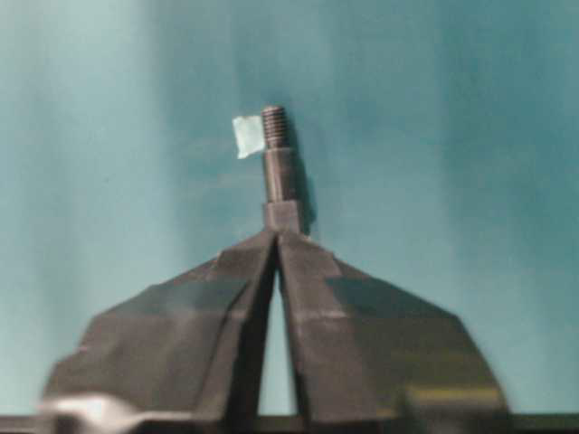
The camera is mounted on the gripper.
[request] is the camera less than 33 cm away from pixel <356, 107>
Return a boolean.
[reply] true
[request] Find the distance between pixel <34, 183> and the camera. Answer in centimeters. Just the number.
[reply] 26.6
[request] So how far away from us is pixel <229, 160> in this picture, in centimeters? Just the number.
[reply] 26.2
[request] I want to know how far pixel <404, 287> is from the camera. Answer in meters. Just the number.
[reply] 0.268
